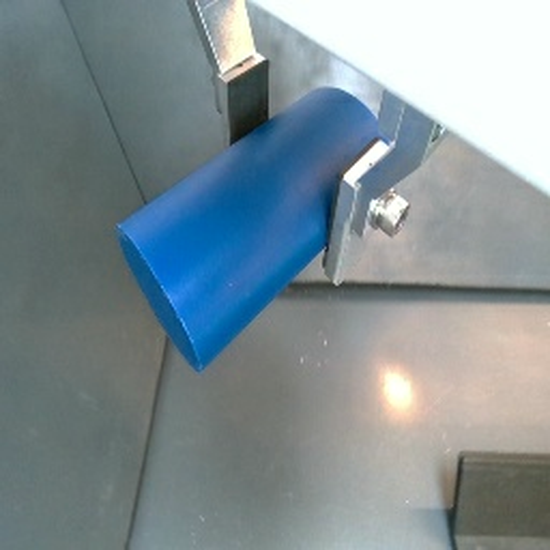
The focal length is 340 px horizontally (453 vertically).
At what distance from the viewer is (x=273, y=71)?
11.20 inches

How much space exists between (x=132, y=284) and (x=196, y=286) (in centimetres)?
16.3

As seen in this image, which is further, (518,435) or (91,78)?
(91,78)

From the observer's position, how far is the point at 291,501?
0.731 feet

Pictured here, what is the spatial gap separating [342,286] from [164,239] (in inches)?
8.66

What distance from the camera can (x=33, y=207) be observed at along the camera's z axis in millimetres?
212

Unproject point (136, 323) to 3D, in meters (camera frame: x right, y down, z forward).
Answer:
(-0.099, 0.026, 0.251)

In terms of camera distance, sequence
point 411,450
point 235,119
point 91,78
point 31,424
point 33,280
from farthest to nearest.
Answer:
point 91,78
point 411,450
point 33,280
point 31,424
point 235,119

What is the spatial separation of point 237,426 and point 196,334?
147mm

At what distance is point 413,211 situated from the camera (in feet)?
0.97

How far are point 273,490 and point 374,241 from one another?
174 millimetres

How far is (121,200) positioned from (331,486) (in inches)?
8.92

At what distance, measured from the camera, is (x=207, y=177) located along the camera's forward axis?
0.434 feet

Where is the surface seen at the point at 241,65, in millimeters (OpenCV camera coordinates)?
(-12, -73, 153)

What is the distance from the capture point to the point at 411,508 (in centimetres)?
22.3

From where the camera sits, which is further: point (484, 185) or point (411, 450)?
point (484, 185)

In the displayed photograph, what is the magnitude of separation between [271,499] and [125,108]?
260mm

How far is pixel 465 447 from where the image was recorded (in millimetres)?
243

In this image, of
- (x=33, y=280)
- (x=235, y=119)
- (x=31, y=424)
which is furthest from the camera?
(x=33, y=280)

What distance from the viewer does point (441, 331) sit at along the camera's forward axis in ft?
0.95

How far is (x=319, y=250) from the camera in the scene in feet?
0.48

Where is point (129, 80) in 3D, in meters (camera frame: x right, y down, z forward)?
(-0.118, -0.126, 0.284)

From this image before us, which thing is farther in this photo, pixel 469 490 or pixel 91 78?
pixel 91 78
